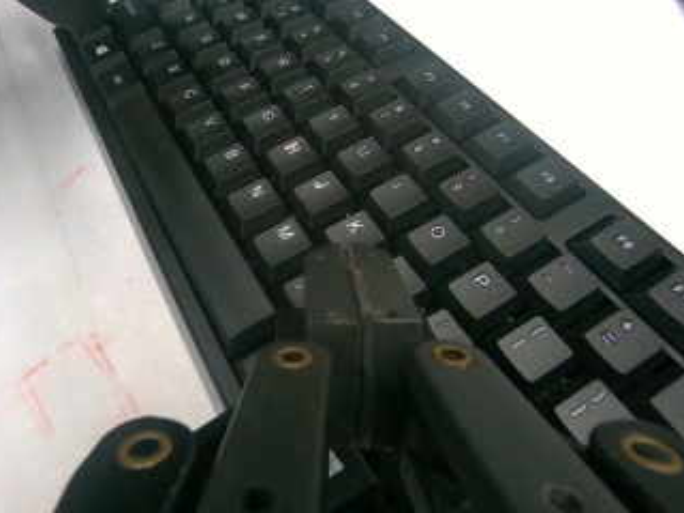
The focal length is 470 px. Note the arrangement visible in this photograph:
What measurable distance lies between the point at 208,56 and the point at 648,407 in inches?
7.25

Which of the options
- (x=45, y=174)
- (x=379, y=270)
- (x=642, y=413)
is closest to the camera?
(x=379, y=270)

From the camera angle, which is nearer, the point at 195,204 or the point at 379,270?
the point at 379,270

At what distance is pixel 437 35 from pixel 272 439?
215 mm

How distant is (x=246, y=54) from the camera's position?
18.3cm

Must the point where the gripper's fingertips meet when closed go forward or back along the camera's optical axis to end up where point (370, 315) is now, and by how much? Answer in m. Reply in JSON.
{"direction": "back", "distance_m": 0.036}

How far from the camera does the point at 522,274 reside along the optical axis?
131 mm

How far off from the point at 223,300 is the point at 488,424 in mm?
87

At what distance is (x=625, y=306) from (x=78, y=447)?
0.152 m

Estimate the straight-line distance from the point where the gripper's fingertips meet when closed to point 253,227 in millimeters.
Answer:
42

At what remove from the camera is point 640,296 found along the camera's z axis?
0.126 m

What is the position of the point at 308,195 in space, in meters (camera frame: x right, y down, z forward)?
(-0.011, -0.019, 0.144)

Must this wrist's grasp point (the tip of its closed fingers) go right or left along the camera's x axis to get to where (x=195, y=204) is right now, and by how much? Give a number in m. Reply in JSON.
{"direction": "left", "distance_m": 0.046}

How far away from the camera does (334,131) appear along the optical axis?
158 millimetres

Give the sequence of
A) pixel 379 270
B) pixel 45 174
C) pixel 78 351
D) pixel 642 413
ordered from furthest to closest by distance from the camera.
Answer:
pixel 45 174 > pixel 78 351 > pixel 642 413 > pixel 379 270

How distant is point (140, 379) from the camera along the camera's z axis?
135 millimetres

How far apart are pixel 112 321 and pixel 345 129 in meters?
0.100

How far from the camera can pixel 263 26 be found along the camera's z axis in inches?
7.78

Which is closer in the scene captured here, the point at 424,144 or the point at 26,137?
the point at 424,144

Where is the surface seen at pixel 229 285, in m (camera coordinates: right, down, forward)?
(-0.032, 0.008, 0.130)

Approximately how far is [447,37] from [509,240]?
12.9cm

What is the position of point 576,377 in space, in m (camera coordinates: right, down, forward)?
(0.057, 0.029, 0.118)

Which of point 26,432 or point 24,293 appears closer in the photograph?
point 26,432

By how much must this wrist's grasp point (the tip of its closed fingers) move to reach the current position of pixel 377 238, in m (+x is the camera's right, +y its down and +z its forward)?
(0.011, -0.012, 0.023)

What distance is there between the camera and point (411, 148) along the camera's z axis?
0.152 m

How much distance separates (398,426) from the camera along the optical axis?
0.079 meters

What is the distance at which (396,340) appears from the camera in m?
0.076
